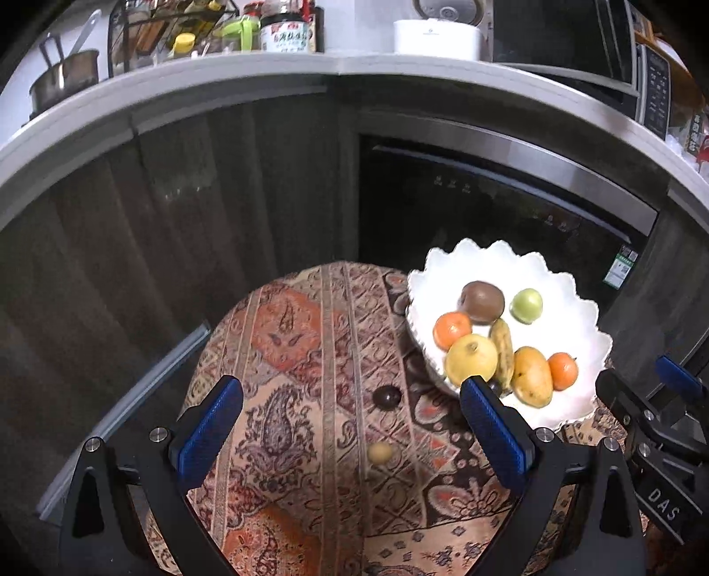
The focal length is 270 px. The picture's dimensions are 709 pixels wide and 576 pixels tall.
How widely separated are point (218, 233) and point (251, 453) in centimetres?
30.6

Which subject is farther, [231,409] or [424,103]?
[424,103]

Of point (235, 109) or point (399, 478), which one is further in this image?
point (235, 109)

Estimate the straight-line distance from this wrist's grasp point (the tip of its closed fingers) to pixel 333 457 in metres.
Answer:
0.150

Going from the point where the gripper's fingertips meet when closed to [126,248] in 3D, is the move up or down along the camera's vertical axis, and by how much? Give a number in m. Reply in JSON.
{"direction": "up", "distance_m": 0.100}

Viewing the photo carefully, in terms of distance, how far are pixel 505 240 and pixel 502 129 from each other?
0.206 meters

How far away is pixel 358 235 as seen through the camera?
2.124ft

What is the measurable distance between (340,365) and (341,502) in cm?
15.3

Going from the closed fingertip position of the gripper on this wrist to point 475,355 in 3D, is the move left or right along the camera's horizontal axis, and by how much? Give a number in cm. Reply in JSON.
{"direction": "right", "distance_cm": 11.8}

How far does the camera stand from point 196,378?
285 millimetres

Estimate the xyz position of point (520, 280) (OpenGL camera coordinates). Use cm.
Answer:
(25.6, 3.1, -35.2)

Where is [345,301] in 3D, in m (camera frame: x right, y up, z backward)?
(-0.006, -0.001, -0.377)

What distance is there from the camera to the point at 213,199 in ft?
1.099

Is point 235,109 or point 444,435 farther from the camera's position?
point 235,109

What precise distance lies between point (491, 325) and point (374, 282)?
181 mm

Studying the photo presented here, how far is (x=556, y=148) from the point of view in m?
0.284

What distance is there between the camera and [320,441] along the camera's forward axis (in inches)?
9.46

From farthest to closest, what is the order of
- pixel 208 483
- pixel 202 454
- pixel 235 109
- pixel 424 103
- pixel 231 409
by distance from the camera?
pixel 424 103 > pixel 235 109 > pixel 208 483 > pixel 231 409 > pixel 202 454

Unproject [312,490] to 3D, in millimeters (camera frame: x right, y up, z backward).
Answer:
(-34, -172, -204)

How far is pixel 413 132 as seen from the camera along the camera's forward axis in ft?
1.357

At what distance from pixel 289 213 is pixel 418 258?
295mm

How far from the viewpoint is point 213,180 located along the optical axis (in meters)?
0.319

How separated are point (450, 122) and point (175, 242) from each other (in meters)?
0.466

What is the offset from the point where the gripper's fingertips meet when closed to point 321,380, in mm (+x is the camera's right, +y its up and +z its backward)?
(-31, -52, -160)

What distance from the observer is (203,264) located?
0.368 metres

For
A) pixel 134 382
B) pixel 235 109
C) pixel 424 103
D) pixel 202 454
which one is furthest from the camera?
pixel 424 103

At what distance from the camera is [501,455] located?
0.067m
